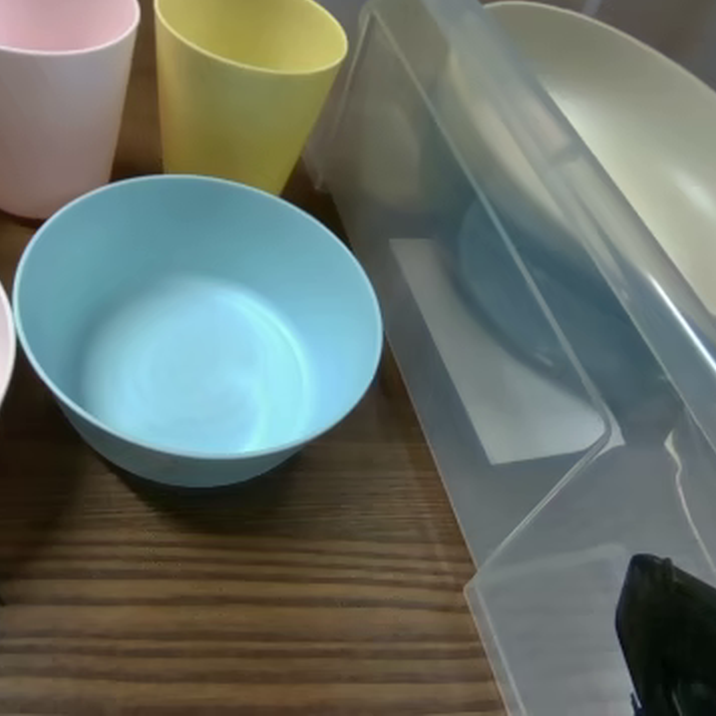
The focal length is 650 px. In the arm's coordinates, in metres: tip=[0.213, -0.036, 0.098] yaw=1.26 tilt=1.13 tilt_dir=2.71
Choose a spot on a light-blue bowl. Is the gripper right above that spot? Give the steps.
Light-blue bowl: pixel (201, 337)
Where the gripper would land: (203, 713)
Offset right in the image ≈ -0.015 m
Offset up in the image ≈ 0.132 m
Image right, in the arm's axes = (cos(yaw), sin(yaw)) = (cos(1.26), sin(1.26)) = (0.306, 0.952)
Image up, in the arm's axes = (-sin(yaw), cos(yaw)) = (-0.952, 0.306)
Move = offset right × image right + offset up × image up = -0.015 × (0.306, 0.952) + 0.132 × (-0.952, 0.306) = (-0.130, 0.026) m
New position = tip + move = (0.213, -0.036) + (-0.130, 0.026) = (0.083, -0.010) m
Distance to move = √((-0.130)² + 0.026²) = 0.133 m
Lined up (within 0.02 m)? 0.133 ≥ 0.02, so no
